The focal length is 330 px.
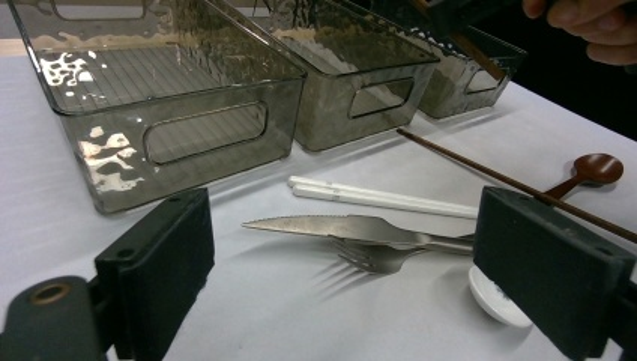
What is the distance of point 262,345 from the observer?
0.546ft

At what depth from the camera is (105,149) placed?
17.5cm

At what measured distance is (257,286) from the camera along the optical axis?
0.190 meters

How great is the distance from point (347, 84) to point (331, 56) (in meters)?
0.225

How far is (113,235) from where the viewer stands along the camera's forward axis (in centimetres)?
19.6

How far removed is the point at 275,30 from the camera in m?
0.483

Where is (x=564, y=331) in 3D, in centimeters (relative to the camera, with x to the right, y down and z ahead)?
(5.5, 3.4, 7.2)

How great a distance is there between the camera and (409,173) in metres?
0.303

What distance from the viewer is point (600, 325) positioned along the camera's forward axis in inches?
2.58

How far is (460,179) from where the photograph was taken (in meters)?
0.311

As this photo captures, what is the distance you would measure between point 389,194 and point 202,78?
0.238m

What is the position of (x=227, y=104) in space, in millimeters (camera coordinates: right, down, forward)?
(-57, -48, 207)

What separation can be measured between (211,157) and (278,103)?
0.201ft

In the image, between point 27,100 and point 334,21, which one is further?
point 334,21

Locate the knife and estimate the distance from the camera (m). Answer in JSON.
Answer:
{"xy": [338, 226], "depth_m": 0.213}

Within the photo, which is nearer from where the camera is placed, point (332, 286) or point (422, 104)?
point (332, 286)

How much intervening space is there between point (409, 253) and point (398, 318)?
0.162 feet

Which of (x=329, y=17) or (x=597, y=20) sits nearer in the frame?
(x=597, y=20)
